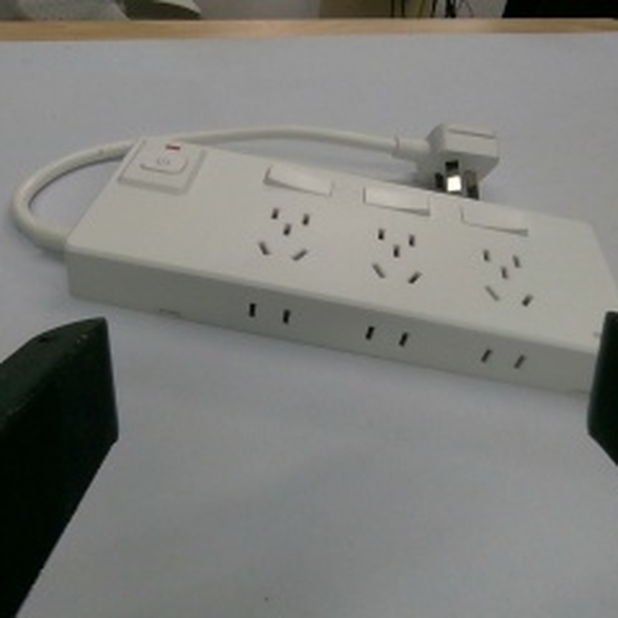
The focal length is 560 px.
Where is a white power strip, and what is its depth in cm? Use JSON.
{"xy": [341, 266], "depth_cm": 21.1}
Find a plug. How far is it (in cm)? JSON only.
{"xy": [454, 153], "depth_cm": 28.1}
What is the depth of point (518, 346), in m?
0.202
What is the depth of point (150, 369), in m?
0.197
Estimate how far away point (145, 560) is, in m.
0.151
